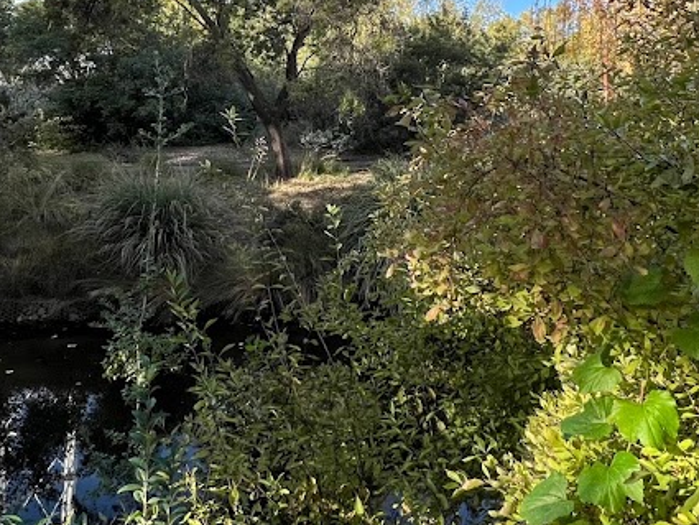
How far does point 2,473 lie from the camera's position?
450 cm

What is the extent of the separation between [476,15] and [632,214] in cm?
1484

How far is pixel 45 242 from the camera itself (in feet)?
22.5

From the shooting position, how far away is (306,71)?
11.9m

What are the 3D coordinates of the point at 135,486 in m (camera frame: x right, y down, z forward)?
(-0.76, 0.73, 2.55)

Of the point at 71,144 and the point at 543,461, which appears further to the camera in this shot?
the point at 71,144

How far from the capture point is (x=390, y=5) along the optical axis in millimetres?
10283

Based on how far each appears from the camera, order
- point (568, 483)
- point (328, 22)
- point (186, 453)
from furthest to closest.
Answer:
point (328, 22) → point (186, 453) → point (568, 483)

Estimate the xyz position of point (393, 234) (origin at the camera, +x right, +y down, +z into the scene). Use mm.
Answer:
(150, -132, 2587)

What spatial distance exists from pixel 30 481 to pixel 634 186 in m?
4.15

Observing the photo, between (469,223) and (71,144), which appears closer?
(469,223)

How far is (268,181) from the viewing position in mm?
9398

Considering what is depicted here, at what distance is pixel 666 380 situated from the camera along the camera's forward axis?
152 centimetres

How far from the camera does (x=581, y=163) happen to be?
1.58 meters

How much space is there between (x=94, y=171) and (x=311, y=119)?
562 cm

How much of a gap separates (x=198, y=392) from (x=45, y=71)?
13.2 metres

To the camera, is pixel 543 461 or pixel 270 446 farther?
pixel 270 446

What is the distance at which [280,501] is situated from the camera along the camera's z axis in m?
2.32

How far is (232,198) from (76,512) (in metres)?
4.88

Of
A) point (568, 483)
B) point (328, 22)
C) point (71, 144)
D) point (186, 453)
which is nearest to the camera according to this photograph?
point (568, 483)

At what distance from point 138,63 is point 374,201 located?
7.76 metres

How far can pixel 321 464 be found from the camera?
2299mm

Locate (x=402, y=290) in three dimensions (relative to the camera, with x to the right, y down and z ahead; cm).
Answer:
(18, 7, 269)
